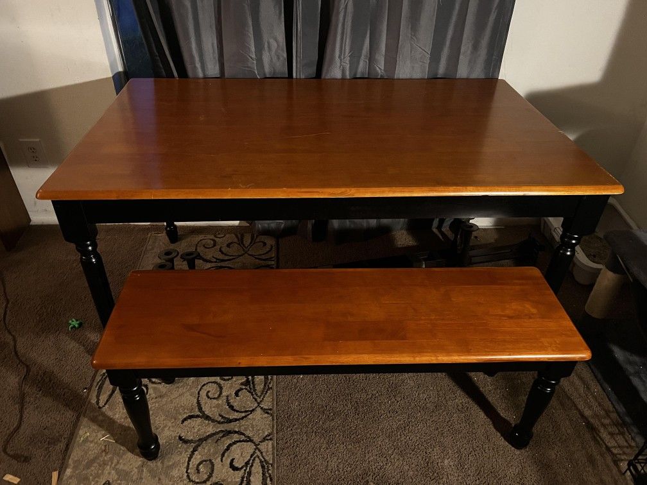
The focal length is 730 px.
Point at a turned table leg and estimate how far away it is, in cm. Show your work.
Pixel: (137, 410)
Endpoints: (122, 371), (155, 459)
Span in pixels = √((155 − 122)² + (459 − 371)²) = 94 px
Physical span ≈ 24.9 cm
Distance = focal length × physical span / span in pixels = 730 × 24.9 / 94 = 193.4 cm
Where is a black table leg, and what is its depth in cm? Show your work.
Pixel: (86, 254)
Endpoints: (66, 201), (107, 321)
Span in pixels = √((107 − 66)² + (321 − 201)²) = 127 px
Physical span ≈ 33.9 cm
Distance = focal length × physical span / span in pixels = 730 × 33.9 / 127 = 194.9 cm
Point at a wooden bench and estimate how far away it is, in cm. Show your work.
Pixel: (337, 330)
Endpoints: (104, 333), (570, 326)
Span in pixels = √((570 − 104)² + (333 − 326)²) = 466 px
Physical span ≈ 121.1 cm
Distance = focal length × physical span / span in pixels = 730 × 121.1 / 466 = 189.7 cm
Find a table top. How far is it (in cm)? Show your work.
Pixel: (322, 142)
Endpoints: (77, 147), (621, 187)
Span in pixels = √((621 − 77)² + (187 − 147)²) = 545 px
Physical span ≈ 150.8 cm
Distance = focal length × physical span / span in pixels = 730 × 150.8 / 545 = 202.0 cm
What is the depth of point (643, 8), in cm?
250.6
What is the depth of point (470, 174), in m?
1.899
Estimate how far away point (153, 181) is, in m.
1.826
